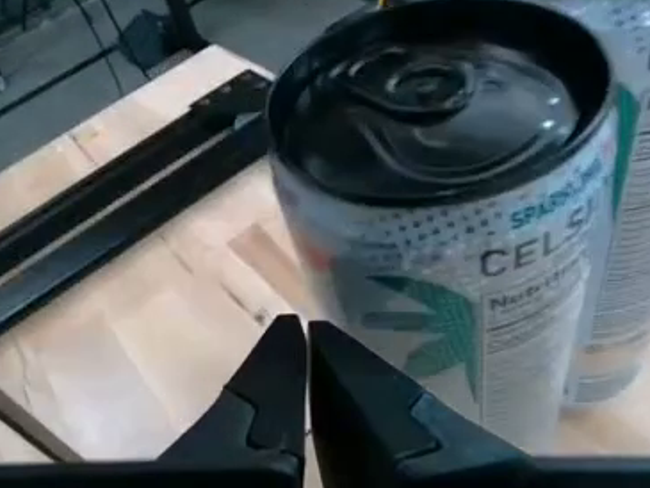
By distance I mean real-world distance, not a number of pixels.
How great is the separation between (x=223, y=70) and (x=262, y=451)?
0.498 m

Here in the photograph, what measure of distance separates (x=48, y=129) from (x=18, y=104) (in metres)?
0.345

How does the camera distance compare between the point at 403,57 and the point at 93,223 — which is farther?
the point at 93,223

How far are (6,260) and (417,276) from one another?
0.364m

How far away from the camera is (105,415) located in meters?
0.301

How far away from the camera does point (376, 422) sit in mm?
68

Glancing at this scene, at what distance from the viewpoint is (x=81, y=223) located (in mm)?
392

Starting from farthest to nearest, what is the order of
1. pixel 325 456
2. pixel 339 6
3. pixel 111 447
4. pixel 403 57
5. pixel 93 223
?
pixel 339 6 > pixel 93 223 > pixel 111 447 > pixel 403 57 > pixel 325 456

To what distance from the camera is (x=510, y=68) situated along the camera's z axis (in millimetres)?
107

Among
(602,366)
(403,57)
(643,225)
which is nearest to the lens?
(403,57)

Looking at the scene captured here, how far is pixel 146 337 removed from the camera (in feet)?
1.085

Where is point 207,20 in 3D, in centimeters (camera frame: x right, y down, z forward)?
(-53.0, -100.0, 253.6)

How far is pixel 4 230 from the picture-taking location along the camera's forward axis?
39.2 cm

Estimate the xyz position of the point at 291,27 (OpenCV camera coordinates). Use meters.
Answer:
(-0.142, -0.868, 2.311)

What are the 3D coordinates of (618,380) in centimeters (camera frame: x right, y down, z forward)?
(9.5, 4.5, 20.0)

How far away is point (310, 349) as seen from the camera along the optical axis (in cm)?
9.2

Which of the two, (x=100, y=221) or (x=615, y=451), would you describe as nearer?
(x=615, y=451)

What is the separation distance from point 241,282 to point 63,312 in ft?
0.393

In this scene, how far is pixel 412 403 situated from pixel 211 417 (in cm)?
2.5

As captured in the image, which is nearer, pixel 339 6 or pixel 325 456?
pixel 325 456

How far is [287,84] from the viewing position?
0.107 metres

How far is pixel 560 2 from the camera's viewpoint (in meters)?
0.109

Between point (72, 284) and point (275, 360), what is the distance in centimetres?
32.7
